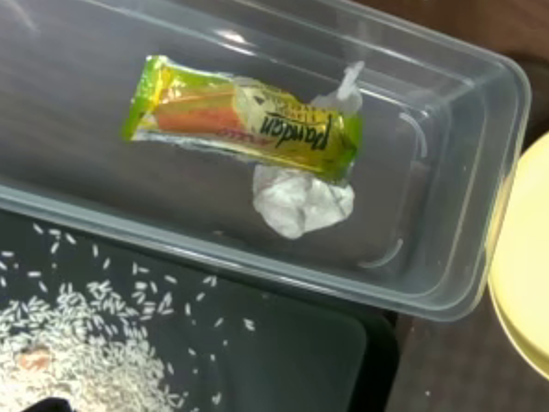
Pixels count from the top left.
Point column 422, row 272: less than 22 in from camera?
Yes.
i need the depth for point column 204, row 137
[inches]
13.4 in.
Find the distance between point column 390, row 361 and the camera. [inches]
14.7 in.
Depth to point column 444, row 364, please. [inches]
14.8 in.
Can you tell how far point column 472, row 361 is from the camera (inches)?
14.8 in.
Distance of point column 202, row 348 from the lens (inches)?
14.5 in.
